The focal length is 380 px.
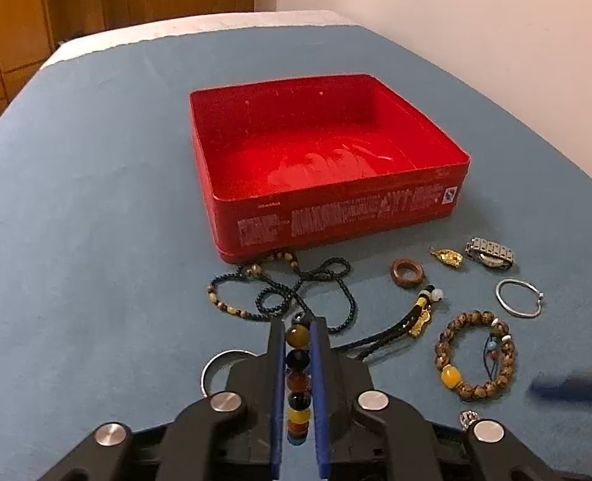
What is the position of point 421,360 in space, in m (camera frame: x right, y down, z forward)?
(0.091, 0.087, 0.252)

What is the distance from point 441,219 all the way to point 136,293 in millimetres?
297

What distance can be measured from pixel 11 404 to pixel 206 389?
159mm

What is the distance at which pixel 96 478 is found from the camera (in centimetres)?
5.1

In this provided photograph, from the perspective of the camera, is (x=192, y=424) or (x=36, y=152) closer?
(x=192, y=424)

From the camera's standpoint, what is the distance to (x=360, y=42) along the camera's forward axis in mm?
859

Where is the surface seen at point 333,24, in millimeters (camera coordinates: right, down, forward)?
(116, -667, 1019)

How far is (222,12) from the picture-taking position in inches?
91.30

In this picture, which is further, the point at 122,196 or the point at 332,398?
the point at 122,196

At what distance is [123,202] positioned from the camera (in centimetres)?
36.5

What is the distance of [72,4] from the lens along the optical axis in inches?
64.55

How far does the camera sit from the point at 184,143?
0.45 m

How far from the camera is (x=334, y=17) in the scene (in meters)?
1.11

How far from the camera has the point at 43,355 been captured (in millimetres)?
235

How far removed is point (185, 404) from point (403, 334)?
16.0 centimetres

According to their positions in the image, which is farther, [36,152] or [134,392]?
[36,152]

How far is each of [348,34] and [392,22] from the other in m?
0.17

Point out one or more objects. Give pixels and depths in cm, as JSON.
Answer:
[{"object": "bench", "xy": [65, 257], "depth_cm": 30.9}, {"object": "empty red tin", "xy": [340, 208], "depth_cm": 30.8}]
